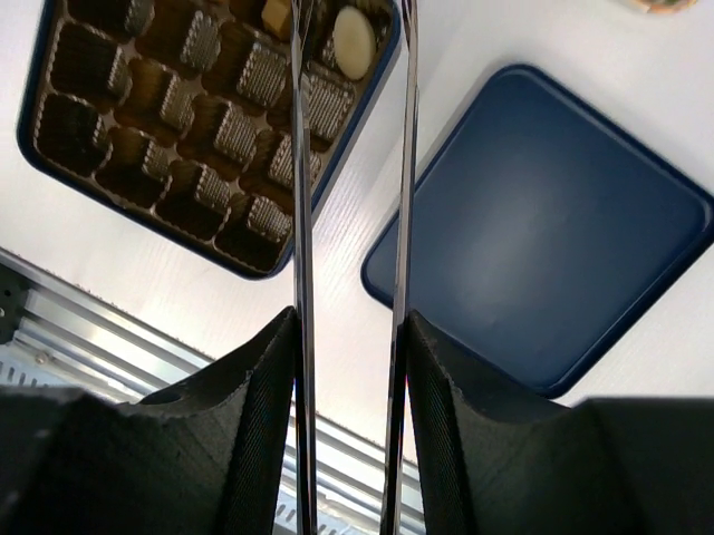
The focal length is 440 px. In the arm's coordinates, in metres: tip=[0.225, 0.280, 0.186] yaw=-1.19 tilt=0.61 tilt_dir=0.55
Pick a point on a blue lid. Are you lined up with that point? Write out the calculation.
Blue lid: at (553, 227)
Going straight down, the gripper lands at: (382, 228)
Error right in the image ≈ 0.118 m
Error up in the image ≈ 0.003 m
Image right, in the arm's axes = (cos(yaw), sin(yaw)) = (cos(-1.19), sin(-1.19)) = (0.372, -0.928)
Image up, in the arm's axes = (-sin(yaw), cos(yaw)) = (0.928, 0.372)
Move = error right × image right + error up × image up = 0.118 × (0.372, -0.928) + 0.003 × (0.928, 0.372) = (0.047, -0.108) m
Target = tip + move = (0.225, 0.280) + (0.047, -0.108) = (0.272, 0.172) m
Length of the move = √(0.047² + (-0.108)²) = 0.118 m
Lined up (within 0.02 m)? 0.118 ≥ 0.02, so no
